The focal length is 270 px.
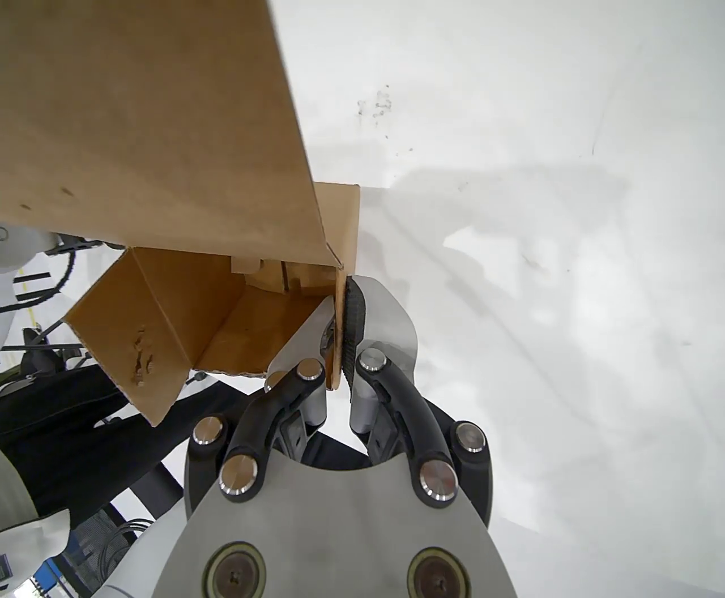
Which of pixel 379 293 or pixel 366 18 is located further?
pixel 366 18

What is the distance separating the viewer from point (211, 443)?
0.071 meters

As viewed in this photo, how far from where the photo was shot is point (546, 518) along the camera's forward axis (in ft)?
0.627

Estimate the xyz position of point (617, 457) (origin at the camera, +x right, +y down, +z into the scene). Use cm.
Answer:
(18.2, 11.1, 16.0)

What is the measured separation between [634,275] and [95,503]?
105.1 cm

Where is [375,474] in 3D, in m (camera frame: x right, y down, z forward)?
(0.006, 0.041, 0.059)

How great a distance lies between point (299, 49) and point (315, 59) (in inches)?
0.61

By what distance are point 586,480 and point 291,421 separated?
228 mm

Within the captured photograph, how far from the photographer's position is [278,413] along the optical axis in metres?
0.078

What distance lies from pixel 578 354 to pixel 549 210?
9.2cm

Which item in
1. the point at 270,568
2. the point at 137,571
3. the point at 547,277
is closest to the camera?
the point at 270,568

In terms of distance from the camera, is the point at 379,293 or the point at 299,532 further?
the point at 379,293

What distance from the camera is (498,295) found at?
172mm

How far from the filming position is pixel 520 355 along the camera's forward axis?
0.175 m

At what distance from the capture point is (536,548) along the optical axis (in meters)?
0.201

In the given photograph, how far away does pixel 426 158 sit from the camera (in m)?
0.171

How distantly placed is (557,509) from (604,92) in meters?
0.278

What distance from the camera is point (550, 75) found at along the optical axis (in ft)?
0.436

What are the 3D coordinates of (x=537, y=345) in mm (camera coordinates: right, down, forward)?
(124, 35, 168)

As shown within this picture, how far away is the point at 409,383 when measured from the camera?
0.082 meters

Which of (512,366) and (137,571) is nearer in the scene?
(512,366)

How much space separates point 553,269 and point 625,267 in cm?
3.7

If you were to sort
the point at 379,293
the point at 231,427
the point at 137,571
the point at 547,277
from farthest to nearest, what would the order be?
the point at 137,571 > the point at 547,277 > the point at 379,293 > the point at 231,427
